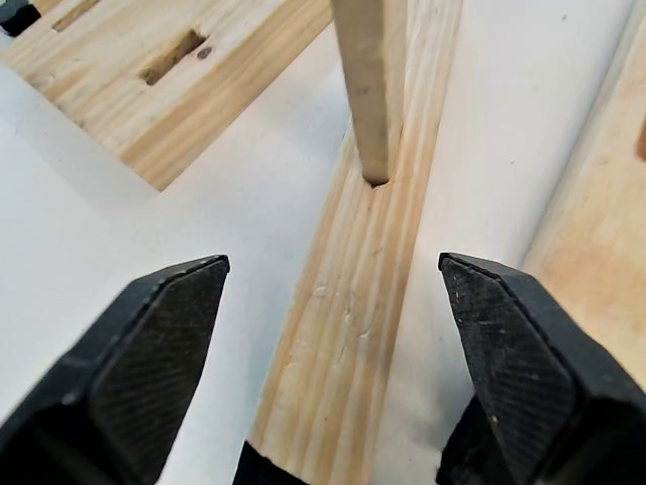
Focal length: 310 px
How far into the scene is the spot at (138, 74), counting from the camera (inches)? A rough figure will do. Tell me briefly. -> Seen from the camera, the spot at (138, 74) lies at a depth of 6 inches.
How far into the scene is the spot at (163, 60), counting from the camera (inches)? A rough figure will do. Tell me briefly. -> Seen from the camera, the spot at (163, 60) lies at a depth of 6 inches.
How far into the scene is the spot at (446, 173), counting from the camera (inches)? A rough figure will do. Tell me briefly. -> Seen from the camera, the spot at (446, 173) lies at a depth of 5 inches.
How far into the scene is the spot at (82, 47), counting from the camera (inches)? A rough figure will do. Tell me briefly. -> Seen from the camera, the spot at (82, 47) lies at a depth of 6 inches.
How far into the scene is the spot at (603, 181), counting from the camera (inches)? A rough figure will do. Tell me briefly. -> Seen from the camera, the spot at (603, 181) lies at a depth of 4 inches.
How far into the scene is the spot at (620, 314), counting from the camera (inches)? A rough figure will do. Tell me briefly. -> Seen from the camera, the spot at (620, 314) lies at a depth of 4 inches.
